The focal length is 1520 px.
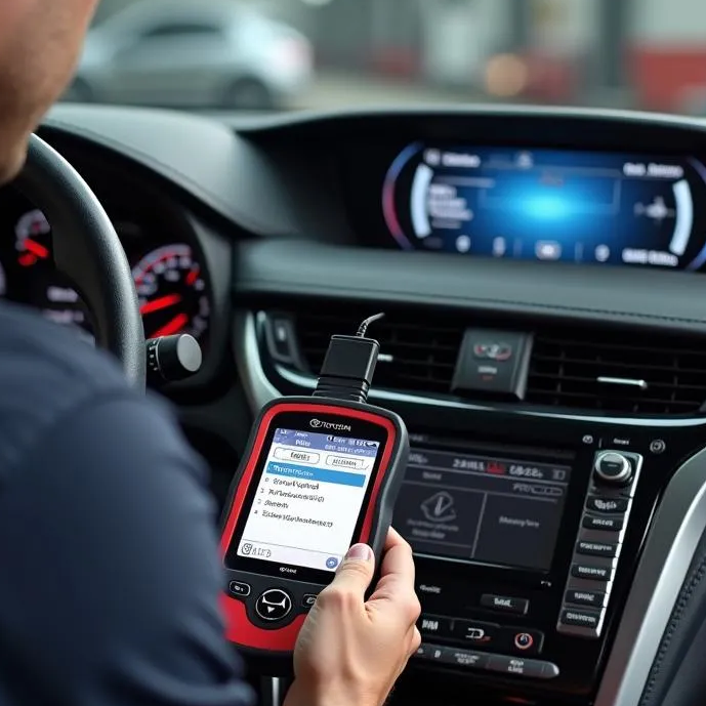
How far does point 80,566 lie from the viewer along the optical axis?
749 millimetres

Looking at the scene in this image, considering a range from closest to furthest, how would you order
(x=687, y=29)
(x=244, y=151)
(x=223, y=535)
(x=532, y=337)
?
1. (x=223, y=535)
2. (x=532, y=337)
3. (x=244, y=151)
4. (x=687, y=29)

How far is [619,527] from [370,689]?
2.71ft

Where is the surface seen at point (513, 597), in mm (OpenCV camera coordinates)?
(219, 334, 2078)

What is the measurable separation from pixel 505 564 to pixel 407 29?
114 ft

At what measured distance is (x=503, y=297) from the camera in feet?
7.53

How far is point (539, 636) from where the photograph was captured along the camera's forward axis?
80.8 inches

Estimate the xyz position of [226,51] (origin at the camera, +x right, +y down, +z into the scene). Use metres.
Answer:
(-1.64, -3.91, 19.63)

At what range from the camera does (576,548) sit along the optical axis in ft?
6.74

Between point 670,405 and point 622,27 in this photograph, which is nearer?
point 670,405

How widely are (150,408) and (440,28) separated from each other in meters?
27.9

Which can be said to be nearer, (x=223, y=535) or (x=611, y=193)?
(x=223, y=535)

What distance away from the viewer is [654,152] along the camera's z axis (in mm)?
2461

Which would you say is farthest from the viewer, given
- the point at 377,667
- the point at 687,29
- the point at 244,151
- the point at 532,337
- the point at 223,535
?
the point at 687,29

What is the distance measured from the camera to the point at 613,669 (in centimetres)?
200

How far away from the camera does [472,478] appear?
2.18m

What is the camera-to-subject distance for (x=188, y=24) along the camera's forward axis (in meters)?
19.9

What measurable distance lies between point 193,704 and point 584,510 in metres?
1.34

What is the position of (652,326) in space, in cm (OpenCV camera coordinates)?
(43, -4, 216)

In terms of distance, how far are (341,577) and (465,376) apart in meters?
0.86

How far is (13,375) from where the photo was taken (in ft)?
2.51

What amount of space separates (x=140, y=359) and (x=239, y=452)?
822mm

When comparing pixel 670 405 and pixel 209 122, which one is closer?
pixel 670 405
